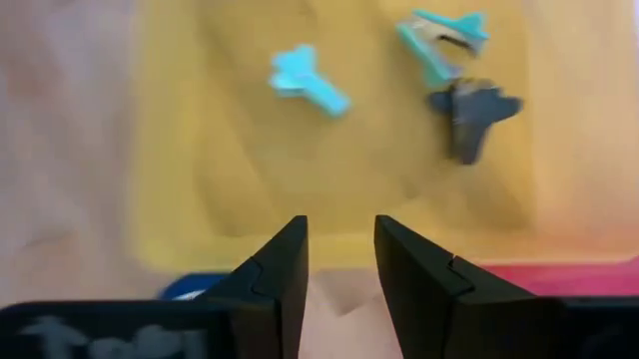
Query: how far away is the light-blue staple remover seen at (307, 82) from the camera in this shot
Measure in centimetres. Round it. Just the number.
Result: 20
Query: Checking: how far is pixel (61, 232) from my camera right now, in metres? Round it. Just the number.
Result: 0.22
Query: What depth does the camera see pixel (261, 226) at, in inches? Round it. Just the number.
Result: 9
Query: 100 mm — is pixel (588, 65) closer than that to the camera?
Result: No.
